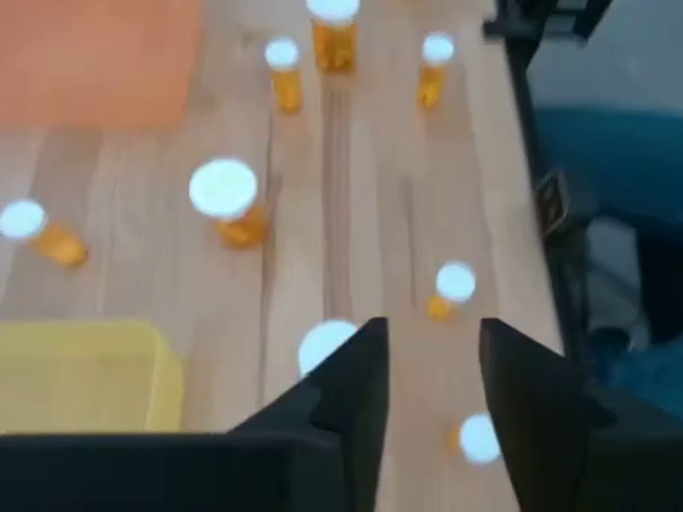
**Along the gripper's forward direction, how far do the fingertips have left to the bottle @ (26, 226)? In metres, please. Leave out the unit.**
0.185

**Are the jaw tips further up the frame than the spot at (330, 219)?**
no

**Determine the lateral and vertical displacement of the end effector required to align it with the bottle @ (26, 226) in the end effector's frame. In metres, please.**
left by 0.248, then down by 0.024

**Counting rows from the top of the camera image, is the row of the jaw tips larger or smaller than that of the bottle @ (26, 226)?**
larger

